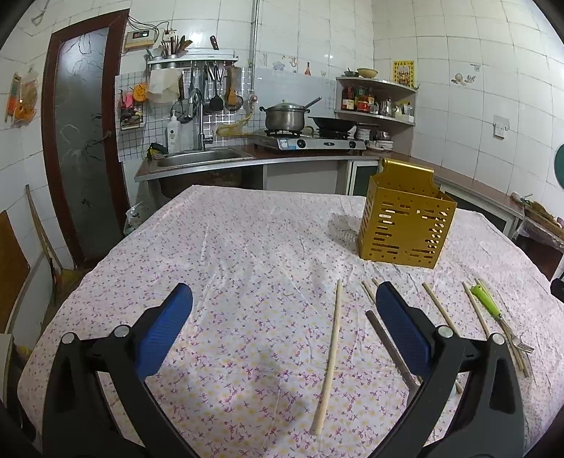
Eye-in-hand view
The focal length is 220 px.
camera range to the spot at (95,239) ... 122 cm.
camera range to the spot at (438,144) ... 144 cm.
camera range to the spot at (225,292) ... 28 cm.
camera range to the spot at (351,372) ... 18 cm.
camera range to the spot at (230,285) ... 29 cm.
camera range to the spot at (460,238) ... 43 cm.
